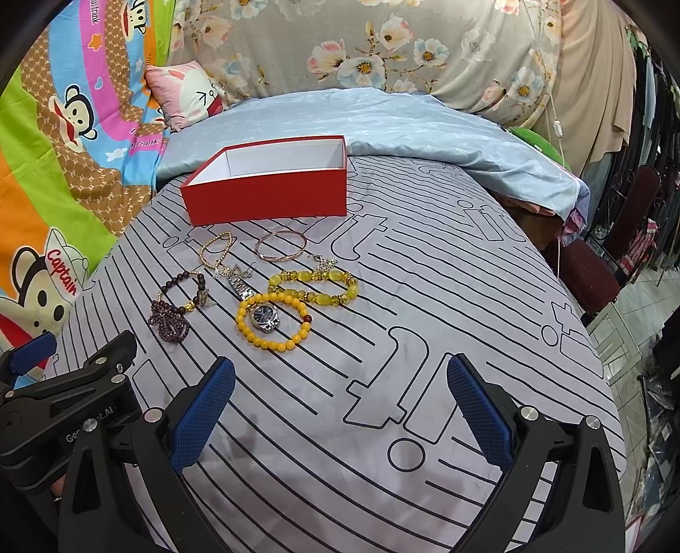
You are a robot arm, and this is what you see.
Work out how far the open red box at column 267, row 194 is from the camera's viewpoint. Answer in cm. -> I'd say 31.2 cm.
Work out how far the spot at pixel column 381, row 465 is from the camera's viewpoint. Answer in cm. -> I'd say 14.5 cm.
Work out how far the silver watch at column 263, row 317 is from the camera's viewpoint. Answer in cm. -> I'd say 22.6 cm.
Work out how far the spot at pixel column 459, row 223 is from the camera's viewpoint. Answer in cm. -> I'd say 32.7 cm.
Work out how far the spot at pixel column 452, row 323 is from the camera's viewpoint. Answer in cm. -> I'd say 22.5 cm.
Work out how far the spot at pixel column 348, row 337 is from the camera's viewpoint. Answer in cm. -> I'd say 21.8 cm.
